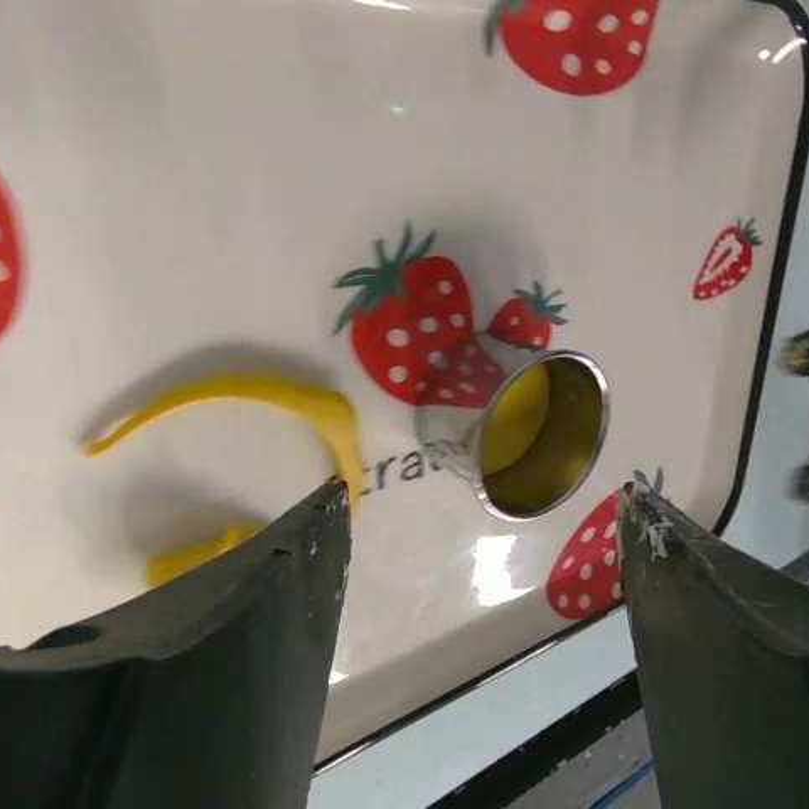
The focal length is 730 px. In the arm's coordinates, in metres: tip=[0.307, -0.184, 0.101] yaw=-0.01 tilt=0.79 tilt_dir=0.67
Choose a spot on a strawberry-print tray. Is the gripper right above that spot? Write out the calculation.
Strawberry-print tray: at (118, 198)
Spot straight below the gripper: (301, 380)
Gap right in the picture ~ -0.040 m
Gap up in the picture ~ 0.055 m
Picture right, in the arm's axes = (cos(yaw), sin(yaw)) = (cos(-0.01), sin(-0.01)) = (1.000, -0.010)
Picture up, in the arm's axes = (-sin(yaw), cos(yaw)) = (0.010, 1.000)
Move = gap right * picture right + gap up * picture up = -0.040 * (1.000, -0.010) + 0.055 * (0.010, 1.000) = (-0.039, 0.055) m
New position = tip + move = (0.307, -0.184) + (-0.039, 0.055) = (0.268, -0.129) m
Distance to move = sqrt((-0.039)**2 + 0.055**2) = 0.067 m
Lined up (within 0.02 m)? 0.067 >= 0.02, so no
